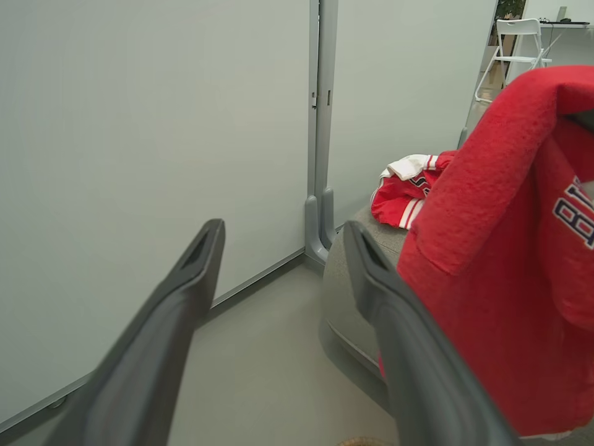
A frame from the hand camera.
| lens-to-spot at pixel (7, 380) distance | 44.1 cm |
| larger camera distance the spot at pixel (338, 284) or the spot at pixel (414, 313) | the spot at pixel (338, 284) |
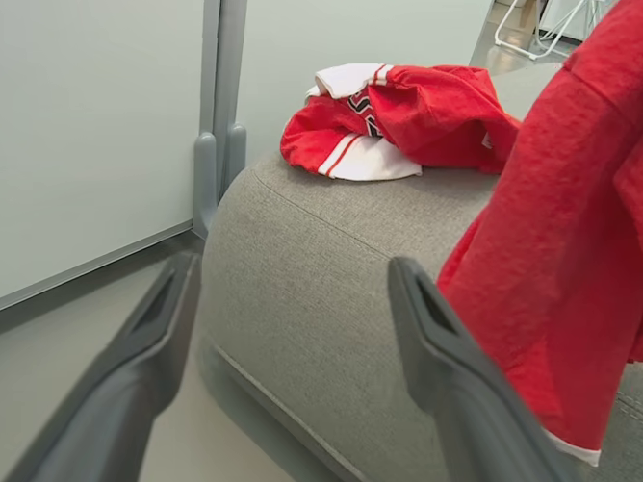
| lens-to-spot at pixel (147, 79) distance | 61.6 cm |
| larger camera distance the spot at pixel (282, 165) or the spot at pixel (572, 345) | the spot at pixel (282, 165) |
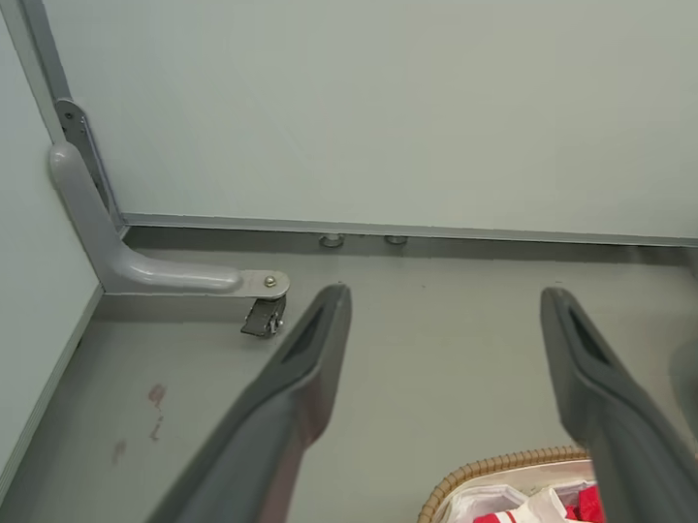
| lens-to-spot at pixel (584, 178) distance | 65.5 cm |
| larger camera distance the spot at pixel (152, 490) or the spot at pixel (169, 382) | the spot at pixel (169, 382) |
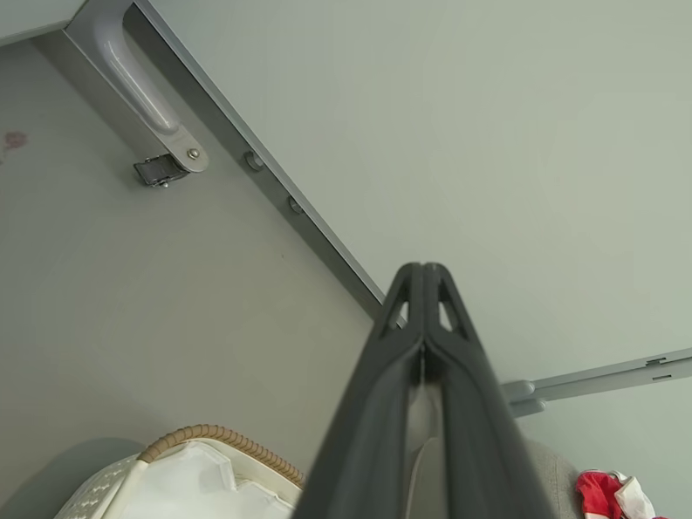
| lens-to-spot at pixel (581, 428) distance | 91.2 cm |
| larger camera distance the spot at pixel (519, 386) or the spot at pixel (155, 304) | the spot at pixel (519, 386) |
